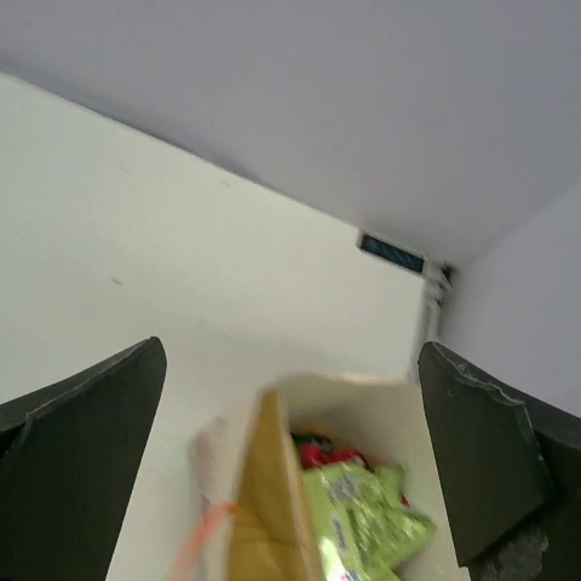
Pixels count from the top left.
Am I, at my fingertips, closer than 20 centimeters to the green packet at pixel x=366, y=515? Nope.
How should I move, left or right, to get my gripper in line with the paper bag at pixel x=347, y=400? Right.
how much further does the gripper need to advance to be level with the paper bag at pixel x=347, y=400 8.9 centimeters.
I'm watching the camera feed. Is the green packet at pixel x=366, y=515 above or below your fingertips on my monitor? Below.
